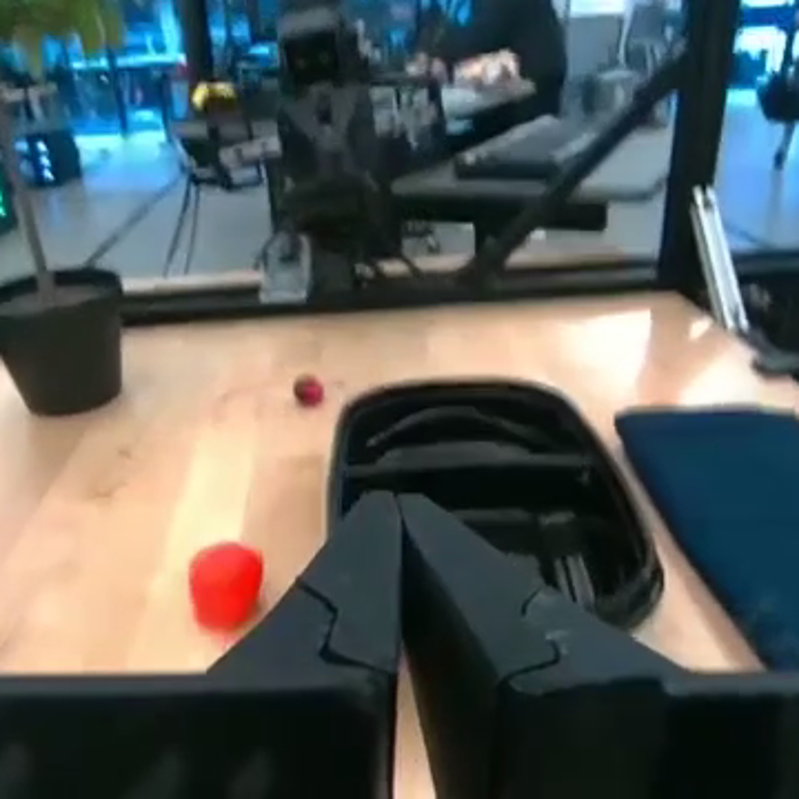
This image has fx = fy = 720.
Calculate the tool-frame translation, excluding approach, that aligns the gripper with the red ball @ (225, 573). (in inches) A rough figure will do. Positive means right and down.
(-3, 6)
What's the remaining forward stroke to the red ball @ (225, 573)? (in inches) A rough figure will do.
9
